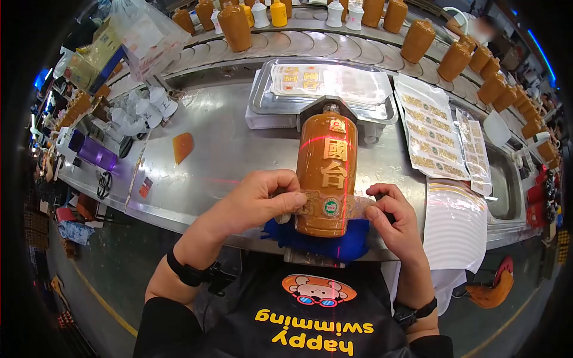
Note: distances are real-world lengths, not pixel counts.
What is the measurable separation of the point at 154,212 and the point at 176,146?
171 millimetres

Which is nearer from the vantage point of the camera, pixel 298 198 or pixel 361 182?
pixel 298 198

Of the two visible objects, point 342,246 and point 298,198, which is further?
point 342,246

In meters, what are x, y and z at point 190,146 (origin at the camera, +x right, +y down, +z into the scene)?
(-0.256, -0.101, 0.384)

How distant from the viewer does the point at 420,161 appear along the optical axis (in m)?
0.332

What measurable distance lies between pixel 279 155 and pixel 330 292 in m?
0.271

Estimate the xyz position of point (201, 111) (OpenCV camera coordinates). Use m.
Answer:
(-0.251, -0.206, 0.413)

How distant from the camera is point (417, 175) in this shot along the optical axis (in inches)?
13.50

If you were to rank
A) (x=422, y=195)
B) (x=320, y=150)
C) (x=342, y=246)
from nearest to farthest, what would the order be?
(x=320, y=150) → (x=342, y=246) → (x=422, y=195)

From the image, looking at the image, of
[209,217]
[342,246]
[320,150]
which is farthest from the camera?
[342,246]

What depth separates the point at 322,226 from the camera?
0.222 m

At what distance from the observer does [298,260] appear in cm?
29.4

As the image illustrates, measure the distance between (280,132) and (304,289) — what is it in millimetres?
312

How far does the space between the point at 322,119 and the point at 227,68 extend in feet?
1.249

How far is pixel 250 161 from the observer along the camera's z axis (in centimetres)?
36.9

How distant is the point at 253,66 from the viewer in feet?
1.408

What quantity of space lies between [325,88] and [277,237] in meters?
0.313

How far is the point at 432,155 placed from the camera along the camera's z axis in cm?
34.4

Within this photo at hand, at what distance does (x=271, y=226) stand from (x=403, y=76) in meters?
0.519

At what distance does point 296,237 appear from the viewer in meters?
0.294

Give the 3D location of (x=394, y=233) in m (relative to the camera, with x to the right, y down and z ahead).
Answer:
(0.134, 0.061, 0.218)

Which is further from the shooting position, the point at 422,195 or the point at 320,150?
the point at 422,195

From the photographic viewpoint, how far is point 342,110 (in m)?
0.268
